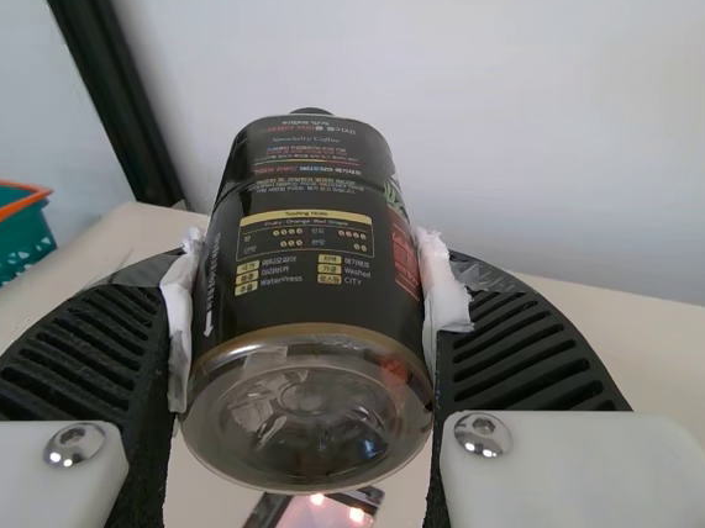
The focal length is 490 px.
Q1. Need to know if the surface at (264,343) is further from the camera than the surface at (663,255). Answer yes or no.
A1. No

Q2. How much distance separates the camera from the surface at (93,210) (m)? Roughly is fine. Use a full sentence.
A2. From the viewpoint of this photo, the surface at (93,210) is 0.68 metres away.

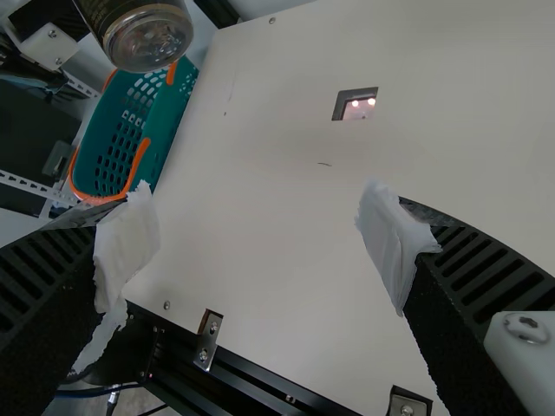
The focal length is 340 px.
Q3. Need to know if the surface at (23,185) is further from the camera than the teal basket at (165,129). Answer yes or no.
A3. Yes

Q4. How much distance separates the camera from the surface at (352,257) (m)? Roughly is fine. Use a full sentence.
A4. From the viewpoint of this photo, the surface at (352,257) is 0.42 metres away.

